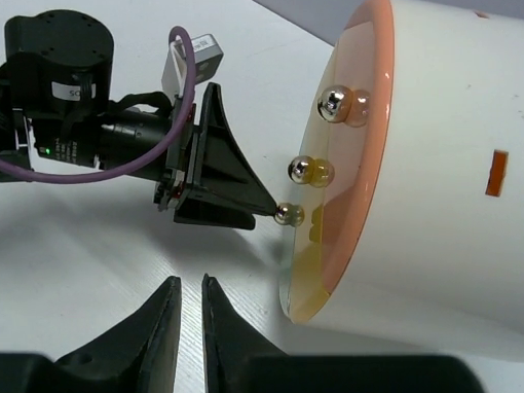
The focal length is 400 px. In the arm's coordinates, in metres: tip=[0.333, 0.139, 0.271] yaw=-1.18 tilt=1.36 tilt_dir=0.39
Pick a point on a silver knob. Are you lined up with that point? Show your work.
Silver knob: pixel (335, 102)
Where the gripper would land, going straight down: (194, 382)
Error right in the picture: about 0.081 m
Error up in the picture: about 0.131 m
Picture right, in the arm's axes = (cos(yaw), sin(yaw)) = (cos(-1.18), sin(-1.18)) = (0.381, -0.925)
Picture up, in the arm's axes = (-sin(yaw), cos(yaw)) = (0.925, 0.381)
Move = error right * picture right + error up * picture up = 0.081 * (0.381, -0.925) + 0.131 * (0.925, 0.381) = (0.152, -0.025) m
New position = tip + move = (0.333, 0.139) + (0.152, -0.025) = (0.485, 0.114) m
Distance to move = sqrt(0.152^2 + (-0.025)^2) = 0.154 m
Lined up (within 0.02 m)? 0.154 >= 0.02, so no
